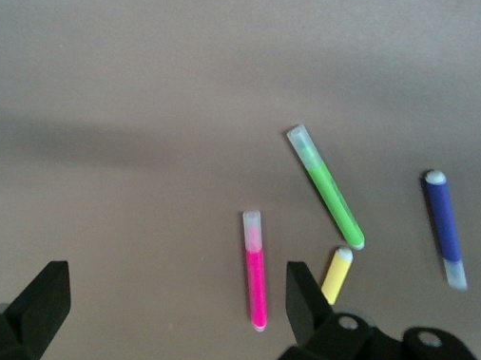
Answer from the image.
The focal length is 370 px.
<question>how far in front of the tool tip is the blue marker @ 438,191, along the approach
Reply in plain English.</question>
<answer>15.4 centimetres along the approach axis.</answer>
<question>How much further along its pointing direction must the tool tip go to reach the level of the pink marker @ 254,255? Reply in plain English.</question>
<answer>Looks like 16.9 centimetres.</answer>
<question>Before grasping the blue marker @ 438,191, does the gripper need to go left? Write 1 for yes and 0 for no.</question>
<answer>0</answer>
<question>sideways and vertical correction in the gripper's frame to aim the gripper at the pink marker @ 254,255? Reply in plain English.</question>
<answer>Shift 5.8 centimetres right and 5.4 centimetres down.</answer>
